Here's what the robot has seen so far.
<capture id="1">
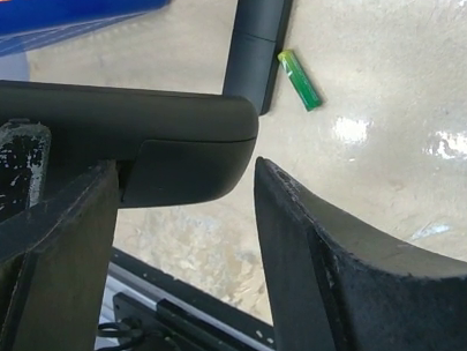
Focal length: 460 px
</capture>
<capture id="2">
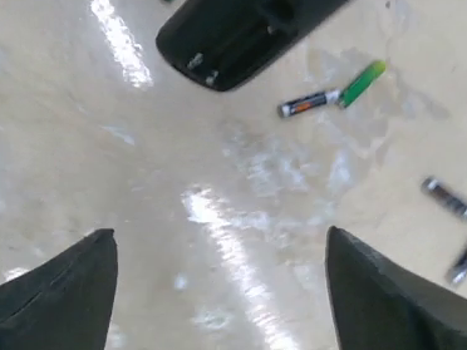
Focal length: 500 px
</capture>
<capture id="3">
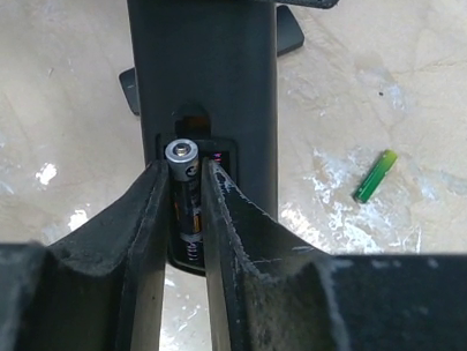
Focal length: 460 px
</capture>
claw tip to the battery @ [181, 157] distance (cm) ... 1.3
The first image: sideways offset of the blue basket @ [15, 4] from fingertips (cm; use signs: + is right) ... -9.9
